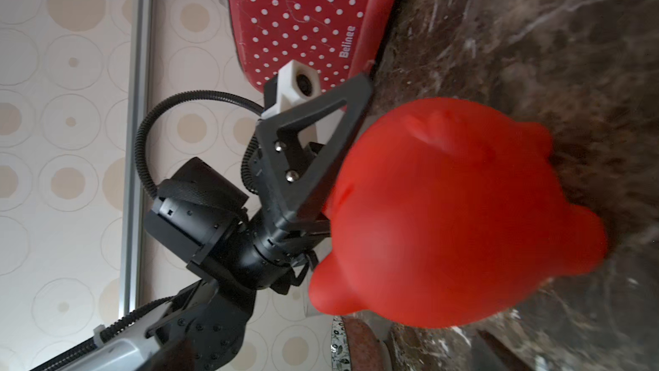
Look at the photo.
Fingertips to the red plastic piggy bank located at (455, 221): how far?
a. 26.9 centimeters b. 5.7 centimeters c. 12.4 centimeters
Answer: b.
